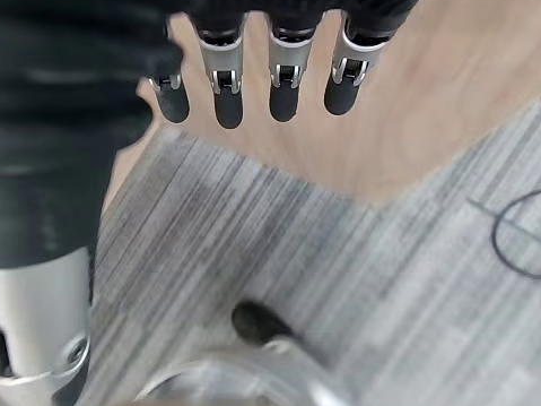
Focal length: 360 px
Query: Depth difference? the surface at (521, 192) vs. the surface at (476, 76). (in centimetres) Leave out the unit.
Result: 42.0
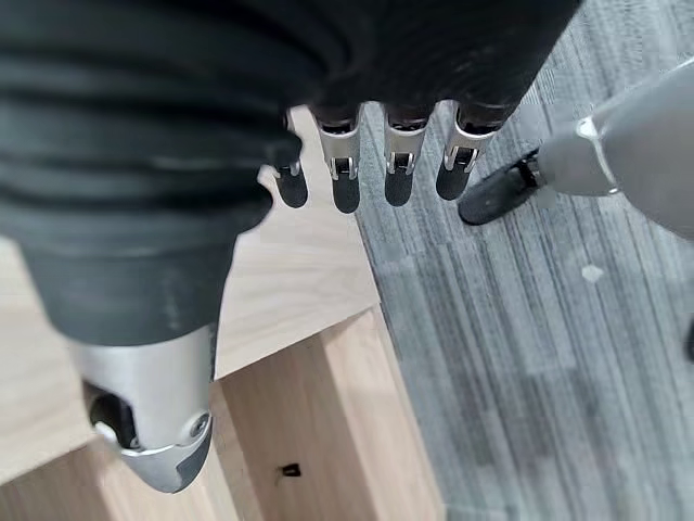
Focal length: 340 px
Query: Depth difference? the surface at (503, 376) vs. the surface at (512, 99). (in centimetres) Leave out the unit.
Result: 49.8
